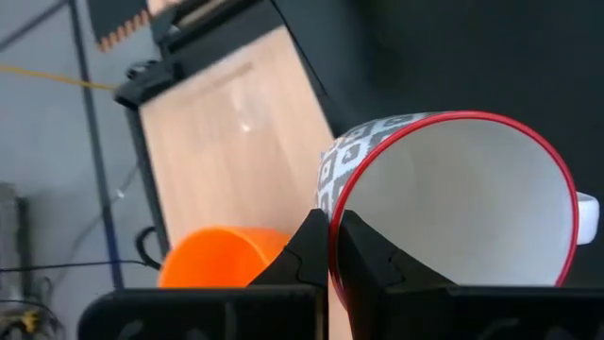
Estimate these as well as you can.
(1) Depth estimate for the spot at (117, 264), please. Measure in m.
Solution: 1.440 m
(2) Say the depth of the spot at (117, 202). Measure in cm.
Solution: 151.3 cm
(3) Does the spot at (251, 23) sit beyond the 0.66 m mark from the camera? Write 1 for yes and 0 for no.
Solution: 0
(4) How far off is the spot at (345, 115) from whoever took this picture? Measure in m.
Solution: 0.438 m
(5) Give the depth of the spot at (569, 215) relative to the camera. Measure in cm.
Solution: 10.9 cm
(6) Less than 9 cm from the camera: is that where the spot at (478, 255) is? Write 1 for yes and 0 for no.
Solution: 0
